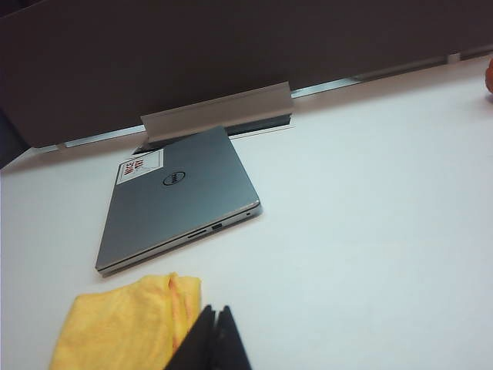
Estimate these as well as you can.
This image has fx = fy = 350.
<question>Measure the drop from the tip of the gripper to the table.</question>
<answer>About 20.0 cm</answer>
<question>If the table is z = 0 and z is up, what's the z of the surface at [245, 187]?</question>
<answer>About 2.0 cm</answer>
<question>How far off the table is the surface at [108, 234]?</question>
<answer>About 2.0 cm</answer>
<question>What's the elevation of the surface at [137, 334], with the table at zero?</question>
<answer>About 1.6 cm</answer>
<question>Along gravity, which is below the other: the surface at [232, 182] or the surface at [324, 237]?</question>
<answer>The surface at [324, 237]</answer>
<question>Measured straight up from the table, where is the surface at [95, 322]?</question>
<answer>About 1.6 cm</answer>
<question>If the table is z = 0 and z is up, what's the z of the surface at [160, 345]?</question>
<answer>About 2.2 cm</answer>
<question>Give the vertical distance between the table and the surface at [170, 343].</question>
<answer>About 2.3 cm</answer>
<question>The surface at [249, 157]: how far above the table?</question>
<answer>About 0.0 cm</answer>
